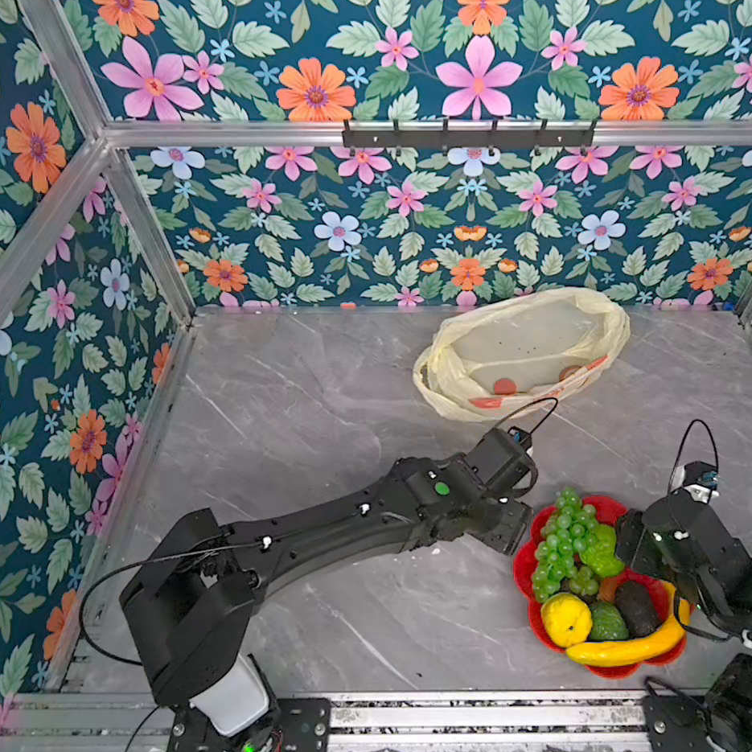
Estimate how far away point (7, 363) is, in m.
0.781
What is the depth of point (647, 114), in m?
0.946
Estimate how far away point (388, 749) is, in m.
0.745
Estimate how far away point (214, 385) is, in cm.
111.0
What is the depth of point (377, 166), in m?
1.019
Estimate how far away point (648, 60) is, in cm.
87.1
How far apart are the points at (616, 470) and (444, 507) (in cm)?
52.6
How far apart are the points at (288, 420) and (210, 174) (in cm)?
45.0
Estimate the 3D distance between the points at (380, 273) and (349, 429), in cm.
33.7
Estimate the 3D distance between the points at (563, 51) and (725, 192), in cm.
41.2
